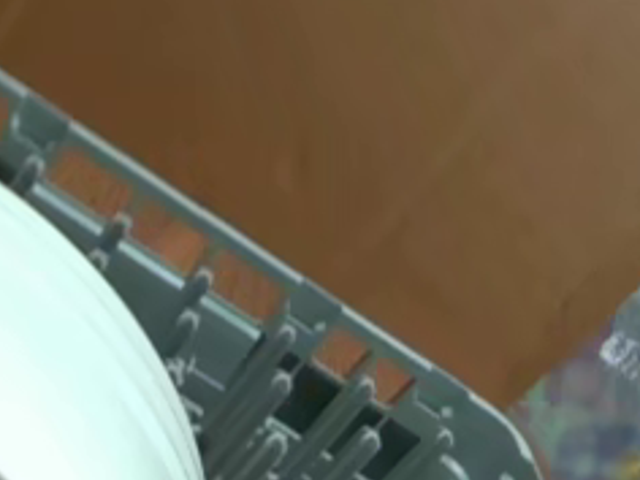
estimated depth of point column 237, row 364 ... 52.9 cm.
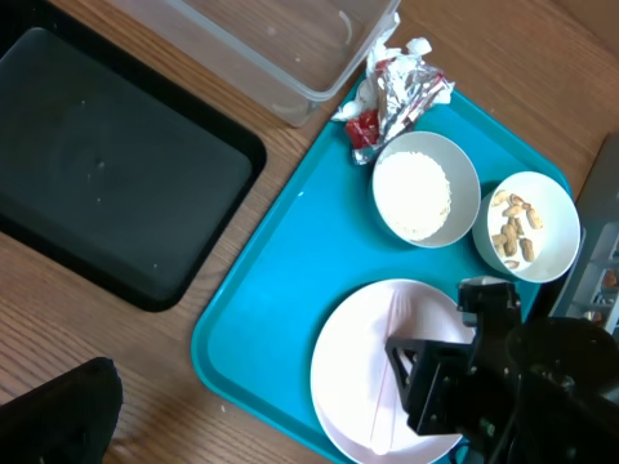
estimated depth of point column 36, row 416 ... 6.9 cm.
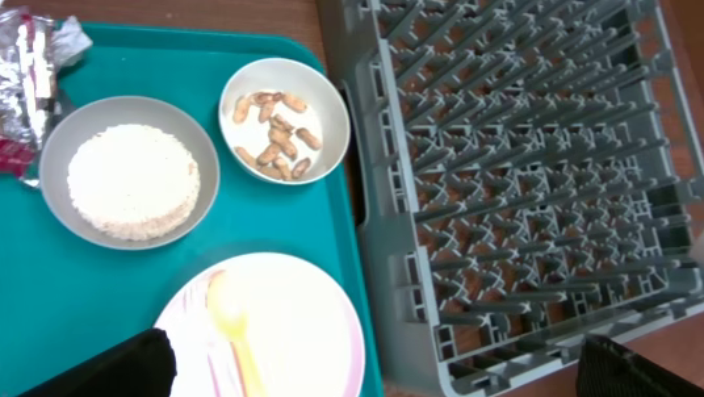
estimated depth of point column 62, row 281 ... 33.9 cm.
